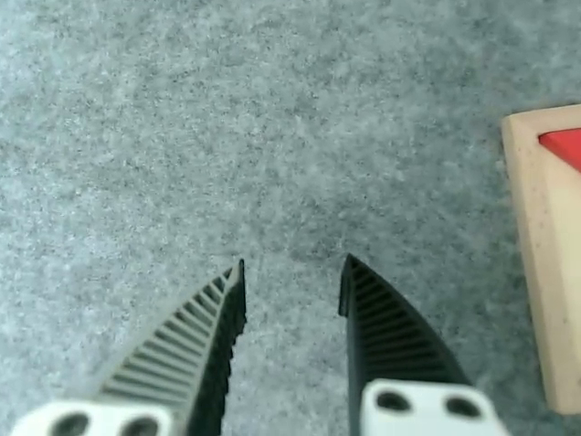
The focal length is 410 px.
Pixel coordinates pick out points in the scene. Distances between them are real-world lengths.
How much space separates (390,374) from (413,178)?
0.108 m

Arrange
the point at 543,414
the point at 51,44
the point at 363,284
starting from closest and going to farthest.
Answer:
the point at 363,284
the point at 543,414
the point at 51,44

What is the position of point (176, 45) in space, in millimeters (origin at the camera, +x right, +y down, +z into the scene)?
(-51, -78, 186)

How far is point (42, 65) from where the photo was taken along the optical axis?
188 mm

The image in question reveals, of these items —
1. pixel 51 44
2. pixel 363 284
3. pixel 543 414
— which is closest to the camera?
pixel 363 284

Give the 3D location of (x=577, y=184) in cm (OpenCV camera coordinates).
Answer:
(11.8, -1.4, 17.1)

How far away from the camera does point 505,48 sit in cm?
17.9

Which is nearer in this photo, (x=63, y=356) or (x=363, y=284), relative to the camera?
(x=363, y=284)

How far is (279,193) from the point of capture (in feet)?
0.586

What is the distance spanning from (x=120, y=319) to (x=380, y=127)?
0.139 meters

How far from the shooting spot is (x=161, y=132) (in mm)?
183

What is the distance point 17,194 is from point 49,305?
0.171 feet

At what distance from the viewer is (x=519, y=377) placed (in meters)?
0.168

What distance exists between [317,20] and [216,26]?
1.79 inches

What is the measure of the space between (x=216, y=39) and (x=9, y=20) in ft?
0.320

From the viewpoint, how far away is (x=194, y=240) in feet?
0.588

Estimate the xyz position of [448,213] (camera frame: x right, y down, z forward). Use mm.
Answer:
(66, -2, 174)

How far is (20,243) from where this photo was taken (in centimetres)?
18.3

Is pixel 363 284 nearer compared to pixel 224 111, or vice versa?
pixel 363 284

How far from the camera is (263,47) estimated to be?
18.3cm

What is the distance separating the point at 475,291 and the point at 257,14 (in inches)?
6.00

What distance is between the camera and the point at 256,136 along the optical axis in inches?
7.11
